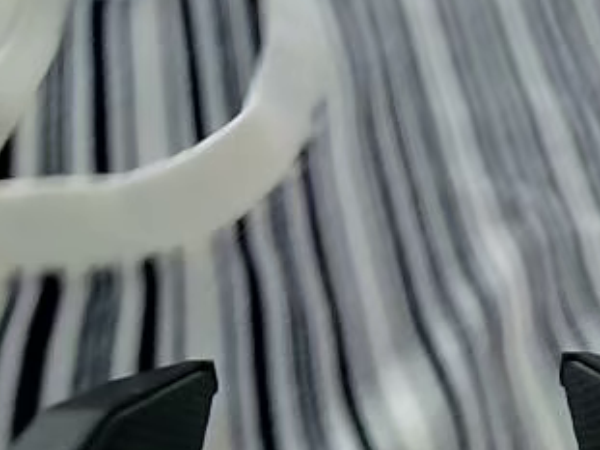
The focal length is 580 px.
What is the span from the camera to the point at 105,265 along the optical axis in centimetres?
14.1

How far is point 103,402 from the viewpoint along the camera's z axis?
77 mm

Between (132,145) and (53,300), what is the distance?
0.145ft

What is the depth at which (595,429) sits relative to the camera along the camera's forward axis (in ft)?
0.261

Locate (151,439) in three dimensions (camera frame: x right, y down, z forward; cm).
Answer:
(-2.0, 2.9, 8.0)

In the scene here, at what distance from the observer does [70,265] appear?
0.139 meters

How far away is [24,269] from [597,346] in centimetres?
15.2

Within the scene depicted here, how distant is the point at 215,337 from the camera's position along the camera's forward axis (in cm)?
14.0

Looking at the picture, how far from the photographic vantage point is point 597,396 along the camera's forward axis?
3.10 inches

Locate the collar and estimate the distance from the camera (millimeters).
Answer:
(31,143), 154 millimeters

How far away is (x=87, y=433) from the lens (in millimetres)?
70

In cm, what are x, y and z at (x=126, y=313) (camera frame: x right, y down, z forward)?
(-3.8, 2.0, 13.8)

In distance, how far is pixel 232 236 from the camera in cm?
15.3
